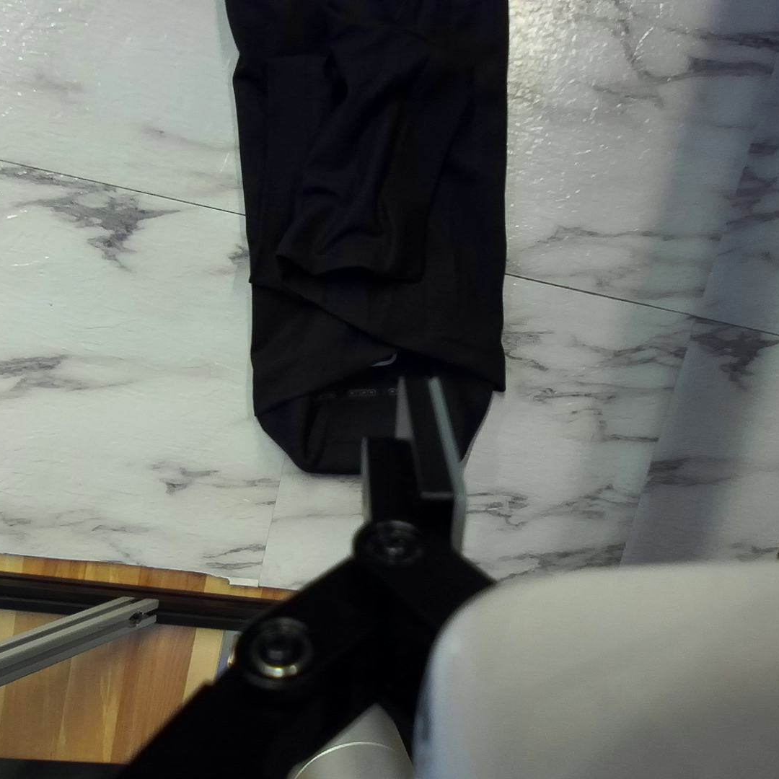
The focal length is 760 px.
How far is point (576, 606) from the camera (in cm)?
7.6
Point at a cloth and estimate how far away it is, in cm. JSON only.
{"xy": [371, 76], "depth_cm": 47.9}
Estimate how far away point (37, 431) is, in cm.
53.8
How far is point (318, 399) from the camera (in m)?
0.554
